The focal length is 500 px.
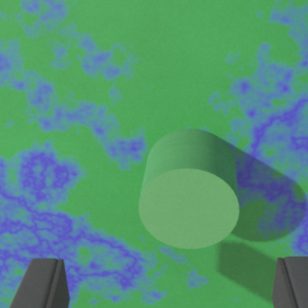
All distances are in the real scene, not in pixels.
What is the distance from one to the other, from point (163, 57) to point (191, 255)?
83mm

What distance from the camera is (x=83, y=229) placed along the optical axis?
0.20 m

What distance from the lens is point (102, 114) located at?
171mm

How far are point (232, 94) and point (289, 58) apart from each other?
20 mm

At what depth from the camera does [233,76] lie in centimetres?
16.0

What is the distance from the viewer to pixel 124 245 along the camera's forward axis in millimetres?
200

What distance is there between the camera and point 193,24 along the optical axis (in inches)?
5.99

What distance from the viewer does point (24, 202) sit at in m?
0.19

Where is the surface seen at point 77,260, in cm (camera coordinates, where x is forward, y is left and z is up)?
(20.7, 3.2, -4.4)

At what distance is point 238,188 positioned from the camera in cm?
18.1

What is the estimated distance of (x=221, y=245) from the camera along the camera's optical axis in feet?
0.64

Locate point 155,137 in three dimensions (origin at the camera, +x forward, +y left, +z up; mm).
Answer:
(174, 0, 6)

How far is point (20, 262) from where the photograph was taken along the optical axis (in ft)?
0.69

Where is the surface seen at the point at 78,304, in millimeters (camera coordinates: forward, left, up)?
(220, 33, -66)
